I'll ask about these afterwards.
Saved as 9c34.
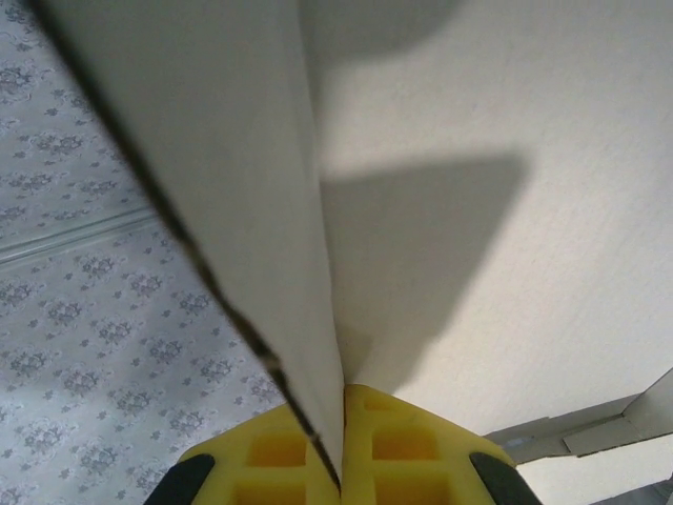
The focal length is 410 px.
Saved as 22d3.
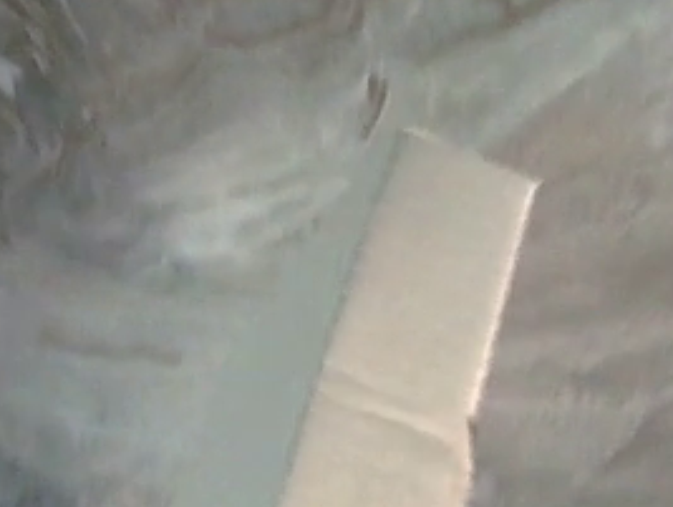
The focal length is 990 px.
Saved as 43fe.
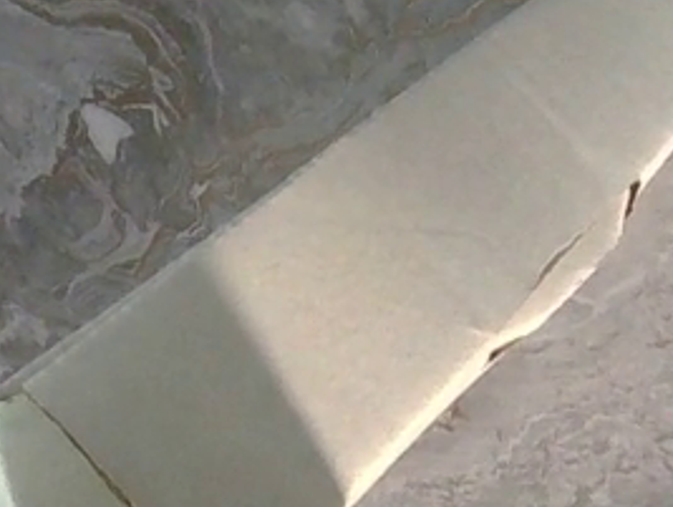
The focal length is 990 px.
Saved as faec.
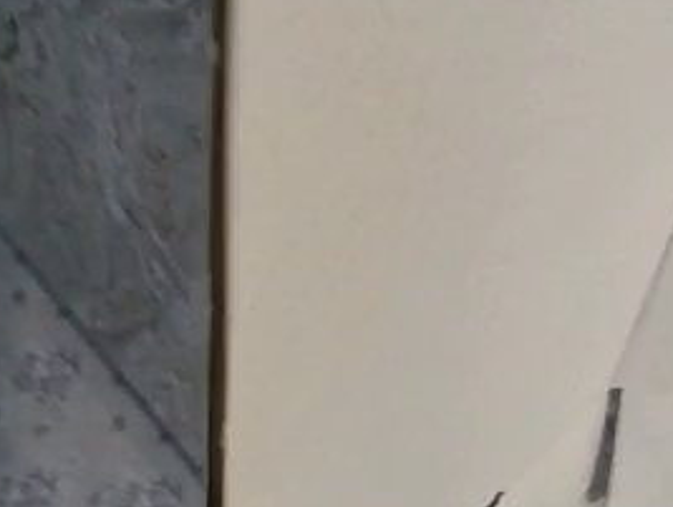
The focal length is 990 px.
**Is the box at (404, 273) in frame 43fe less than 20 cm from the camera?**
Yes

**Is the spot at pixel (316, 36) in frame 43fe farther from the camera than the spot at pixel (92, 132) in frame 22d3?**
No

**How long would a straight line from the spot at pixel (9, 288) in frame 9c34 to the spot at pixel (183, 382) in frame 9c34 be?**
About 32.0 cm

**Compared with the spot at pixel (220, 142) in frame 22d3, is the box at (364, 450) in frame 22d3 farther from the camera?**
No

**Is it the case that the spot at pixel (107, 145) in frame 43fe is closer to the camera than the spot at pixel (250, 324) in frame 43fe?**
No

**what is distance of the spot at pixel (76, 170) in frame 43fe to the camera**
About 30.5 cm

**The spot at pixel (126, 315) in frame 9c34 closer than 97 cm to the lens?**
Yes

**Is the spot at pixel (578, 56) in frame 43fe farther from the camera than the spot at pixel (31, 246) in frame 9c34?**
No

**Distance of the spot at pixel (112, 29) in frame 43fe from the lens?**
About 25.8 cm

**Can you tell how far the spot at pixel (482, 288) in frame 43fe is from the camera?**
About 11.4 cm

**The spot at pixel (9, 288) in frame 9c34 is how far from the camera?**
About 65.4 cm

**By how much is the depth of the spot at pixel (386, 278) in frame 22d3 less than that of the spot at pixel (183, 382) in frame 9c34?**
47.2 cm

